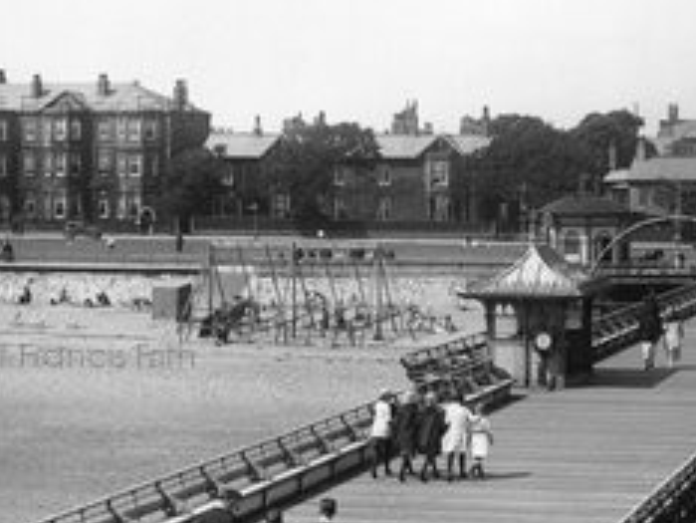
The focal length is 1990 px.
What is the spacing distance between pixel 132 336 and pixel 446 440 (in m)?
54.8

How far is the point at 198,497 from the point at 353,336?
5305cm

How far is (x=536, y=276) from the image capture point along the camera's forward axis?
3391cm

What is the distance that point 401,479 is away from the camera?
24487 mm

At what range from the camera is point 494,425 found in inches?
1156

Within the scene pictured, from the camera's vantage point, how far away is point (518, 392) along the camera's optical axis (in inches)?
1318

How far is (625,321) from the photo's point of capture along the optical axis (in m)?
44.6

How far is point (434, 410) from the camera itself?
24.3m

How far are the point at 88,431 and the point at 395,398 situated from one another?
24.5 metres

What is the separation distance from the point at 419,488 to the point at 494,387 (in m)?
8.52

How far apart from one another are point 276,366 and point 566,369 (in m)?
33.6

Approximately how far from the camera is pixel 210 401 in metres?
56.9

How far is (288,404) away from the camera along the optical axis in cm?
5611

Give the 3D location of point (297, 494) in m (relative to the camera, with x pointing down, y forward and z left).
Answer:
(2.69, 23.00, 0.59)

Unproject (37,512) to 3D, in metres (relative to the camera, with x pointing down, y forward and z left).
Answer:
(4.51, 36.09, 5.56)

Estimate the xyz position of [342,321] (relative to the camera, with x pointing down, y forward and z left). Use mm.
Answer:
(2293, 76544, 224)

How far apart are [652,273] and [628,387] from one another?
39839 mm

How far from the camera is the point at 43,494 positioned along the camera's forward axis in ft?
126
